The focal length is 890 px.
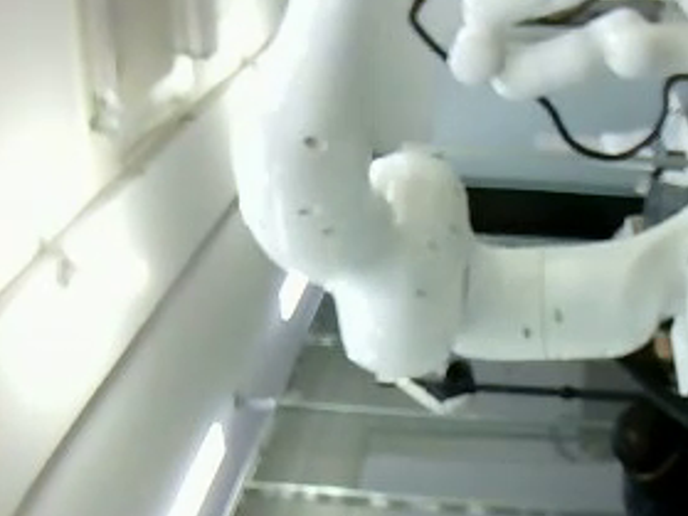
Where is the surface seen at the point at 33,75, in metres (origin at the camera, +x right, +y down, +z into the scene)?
(-0.889, -0.522, 2.443)

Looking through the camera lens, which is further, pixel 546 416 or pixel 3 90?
pixel 546 416

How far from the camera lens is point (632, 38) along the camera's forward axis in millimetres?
1772

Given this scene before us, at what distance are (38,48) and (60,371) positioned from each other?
3.061 ft

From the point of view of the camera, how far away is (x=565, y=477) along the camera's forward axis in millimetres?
4039

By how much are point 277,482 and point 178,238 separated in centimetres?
132.1

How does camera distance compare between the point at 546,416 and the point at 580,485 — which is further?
the point at 546,416

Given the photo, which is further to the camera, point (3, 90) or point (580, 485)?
point (580, 485)

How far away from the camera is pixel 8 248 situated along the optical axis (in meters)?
2.358

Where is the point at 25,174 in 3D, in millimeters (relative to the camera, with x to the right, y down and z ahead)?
(-891, -241, 2421)

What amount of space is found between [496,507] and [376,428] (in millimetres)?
748

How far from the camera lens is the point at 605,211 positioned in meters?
5.364

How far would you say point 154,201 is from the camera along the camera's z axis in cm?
321.1

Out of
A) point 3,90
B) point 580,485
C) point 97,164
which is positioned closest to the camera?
point 3,90

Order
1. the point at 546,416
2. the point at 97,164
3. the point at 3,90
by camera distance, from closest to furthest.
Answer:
the point at 3,90 < the point at 97,164 < the point at 546,416

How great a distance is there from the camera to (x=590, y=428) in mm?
4295

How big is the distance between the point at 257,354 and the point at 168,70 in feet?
5.217

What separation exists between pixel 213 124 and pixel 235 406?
125.8cm

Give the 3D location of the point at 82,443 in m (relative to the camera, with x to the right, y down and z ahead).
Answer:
(-0.833, 0.566, 2.734)

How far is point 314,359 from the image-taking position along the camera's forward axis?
4757 mm

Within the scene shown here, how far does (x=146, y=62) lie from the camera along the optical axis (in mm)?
3135

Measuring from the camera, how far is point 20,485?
7.705 ft

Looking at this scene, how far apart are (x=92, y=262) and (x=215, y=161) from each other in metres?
1.064
